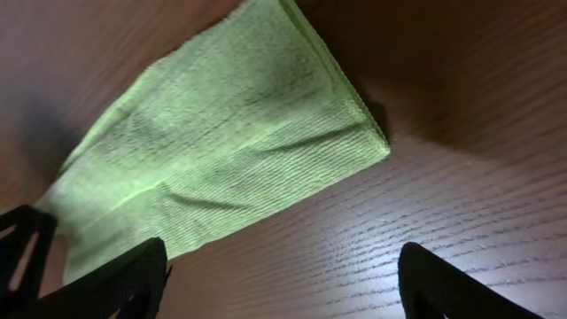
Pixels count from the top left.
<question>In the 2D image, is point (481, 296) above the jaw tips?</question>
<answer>No.</answer>
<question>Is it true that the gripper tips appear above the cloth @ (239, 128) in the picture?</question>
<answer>No.</answer>
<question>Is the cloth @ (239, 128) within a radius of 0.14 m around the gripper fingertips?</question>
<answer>Yes.</answer>
